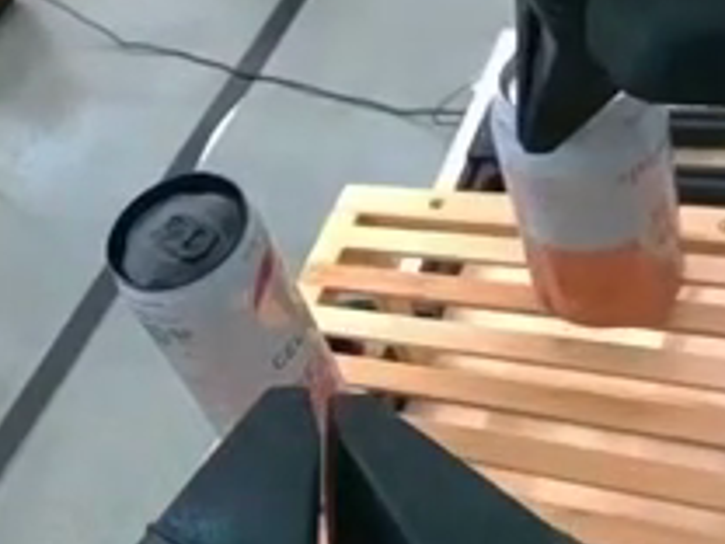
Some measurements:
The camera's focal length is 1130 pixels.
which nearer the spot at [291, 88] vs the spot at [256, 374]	the spot at [256, 374]
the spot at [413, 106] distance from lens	2.3 metres
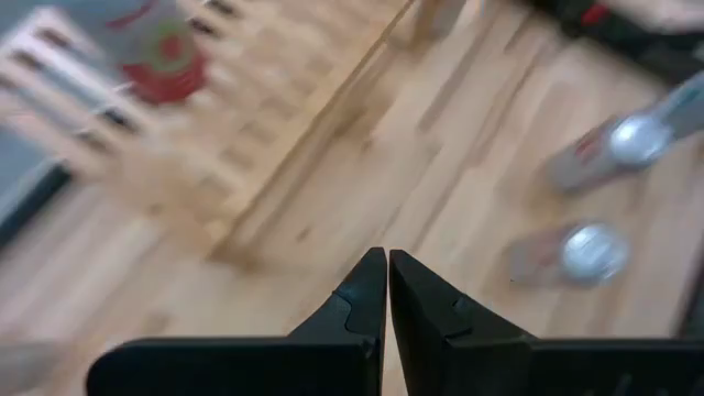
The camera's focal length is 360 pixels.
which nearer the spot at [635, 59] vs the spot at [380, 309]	the spot at [380, 309]
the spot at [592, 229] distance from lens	0.3 metres
